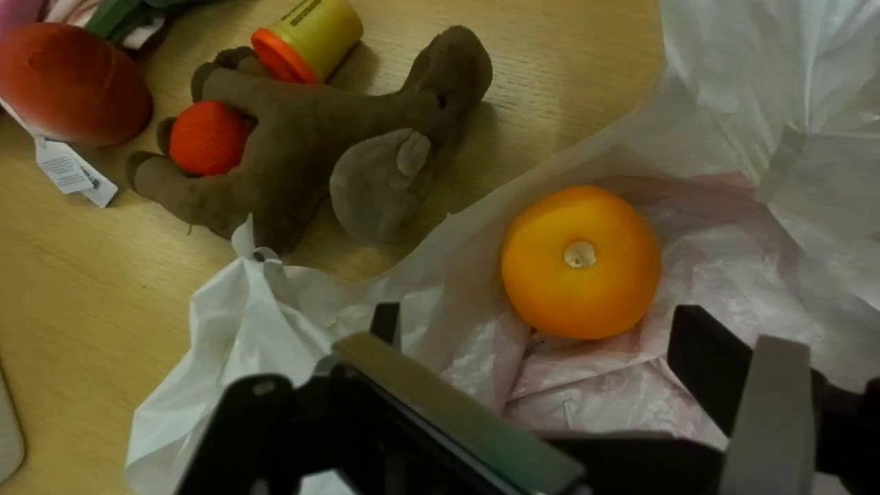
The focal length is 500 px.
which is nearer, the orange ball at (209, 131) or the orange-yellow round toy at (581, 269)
the orange-yellow round toy
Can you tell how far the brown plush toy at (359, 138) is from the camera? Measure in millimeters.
265 mm
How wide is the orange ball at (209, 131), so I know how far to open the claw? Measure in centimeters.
3.9 cm
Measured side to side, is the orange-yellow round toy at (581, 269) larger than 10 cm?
no
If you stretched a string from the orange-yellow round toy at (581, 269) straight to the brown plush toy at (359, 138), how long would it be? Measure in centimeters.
13.2 cm
